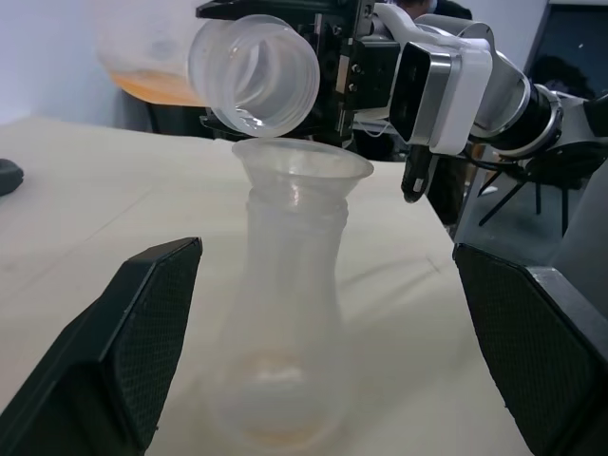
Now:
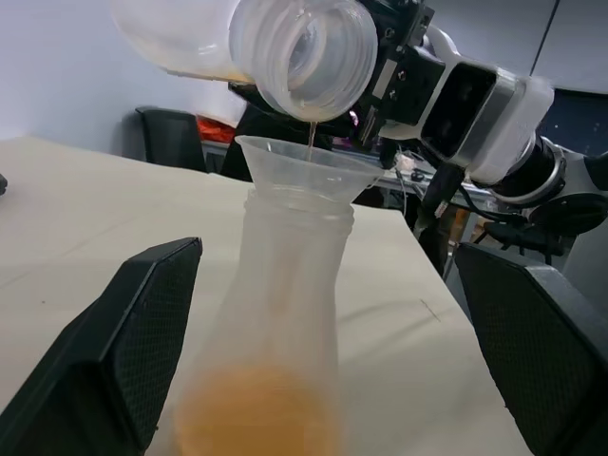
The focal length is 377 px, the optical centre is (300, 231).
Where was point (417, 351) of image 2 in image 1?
[419, 306]
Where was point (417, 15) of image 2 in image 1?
moved
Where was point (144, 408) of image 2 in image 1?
on the gripper
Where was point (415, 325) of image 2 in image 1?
[418, 281]
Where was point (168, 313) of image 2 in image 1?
on the gripper
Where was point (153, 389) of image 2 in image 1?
on the gripper
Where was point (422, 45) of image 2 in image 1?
moved
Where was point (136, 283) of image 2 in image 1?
on the gripper
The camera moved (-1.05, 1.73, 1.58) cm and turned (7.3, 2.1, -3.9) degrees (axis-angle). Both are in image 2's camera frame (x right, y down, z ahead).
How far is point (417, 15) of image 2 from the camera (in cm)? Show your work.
Match in image 1: it moved, so can't triangulate
Depth by eye ≈ 16.6 cm
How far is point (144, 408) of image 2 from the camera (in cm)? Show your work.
Match in image 1: it moves with the camera, so can't triangulate
Depth by eye ≈ 6.6 cm
